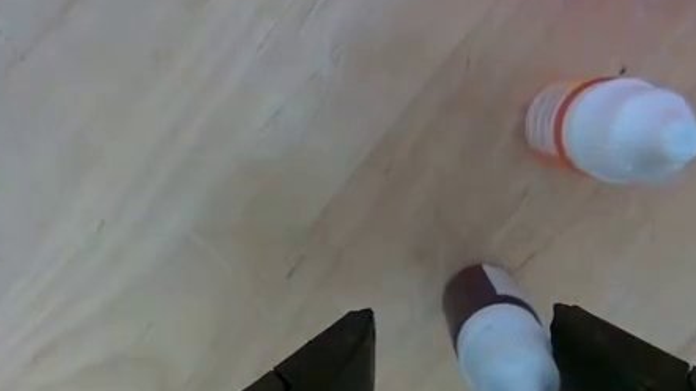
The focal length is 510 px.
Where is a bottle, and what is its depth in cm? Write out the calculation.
Pixel: (496, 330)
Endpoints: (458, 361), (548, 336)
Size in the image = √((548 - 458)² + (361 - 336)²) = 93 px
Real size ≈ 1.7 cm
Distance from the camera = focal length · real size / size in the image = 510 · 1.7 / 93 = 9.3 cm
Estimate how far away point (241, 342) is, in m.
0.133
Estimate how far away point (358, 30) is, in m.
0.112
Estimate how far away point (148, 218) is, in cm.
12.2
